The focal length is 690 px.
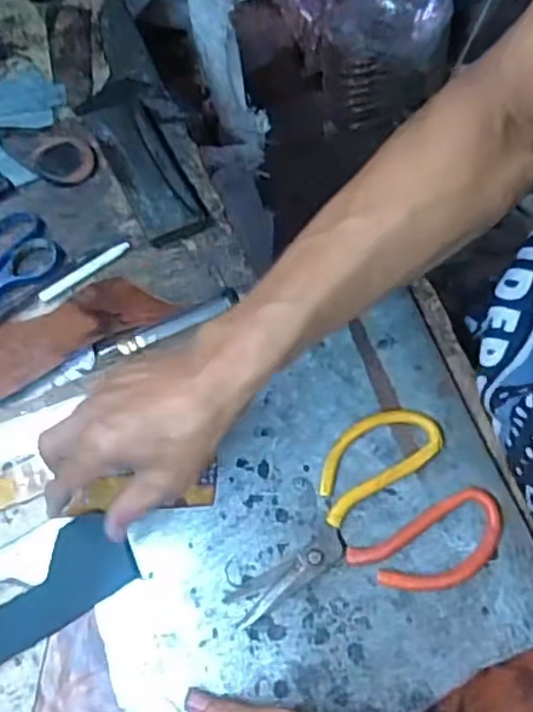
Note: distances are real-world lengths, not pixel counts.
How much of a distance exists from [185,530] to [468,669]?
0.654 ft

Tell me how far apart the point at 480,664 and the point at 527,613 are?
0.044m

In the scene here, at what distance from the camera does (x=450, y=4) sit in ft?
5.101

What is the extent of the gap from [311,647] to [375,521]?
0.298 feet

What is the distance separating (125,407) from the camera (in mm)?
401

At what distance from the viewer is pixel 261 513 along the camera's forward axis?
0.471 meters

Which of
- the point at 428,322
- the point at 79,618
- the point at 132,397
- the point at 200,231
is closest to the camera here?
the point at 132,397

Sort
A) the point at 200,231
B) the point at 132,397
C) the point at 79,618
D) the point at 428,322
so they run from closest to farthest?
the point at 132,397 < the point at 79,618 < the point at 428,322 < the point at 200,231

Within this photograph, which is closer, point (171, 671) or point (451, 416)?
point (171, 671)

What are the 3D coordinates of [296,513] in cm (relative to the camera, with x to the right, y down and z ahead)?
(2.0, 10.7, 46.9)

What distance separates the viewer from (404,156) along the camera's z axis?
398 mm

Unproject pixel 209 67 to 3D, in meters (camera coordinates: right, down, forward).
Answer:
(-0.079, -0.388, 0.937)

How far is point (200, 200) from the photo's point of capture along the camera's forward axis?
604 mm

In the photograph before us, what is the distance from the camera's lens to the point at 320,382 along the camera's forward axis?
49.9cm

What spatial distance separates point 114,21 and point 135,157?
8.24 inches

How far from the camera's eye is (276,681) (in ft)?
1.414

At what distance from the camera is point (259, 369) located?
1.310ft

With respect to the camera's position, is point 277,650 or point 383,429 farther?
point 383,429

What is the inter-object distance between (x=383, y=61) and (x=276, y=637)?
149.3cm

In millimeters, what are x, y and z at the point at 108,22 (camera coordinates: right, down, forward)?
(-166, -346, 718)

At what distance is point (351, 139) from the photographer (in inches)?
68.55

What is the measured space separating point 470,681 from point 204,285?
0.341 meters

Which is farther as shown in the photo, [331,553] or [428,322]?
[428,322]
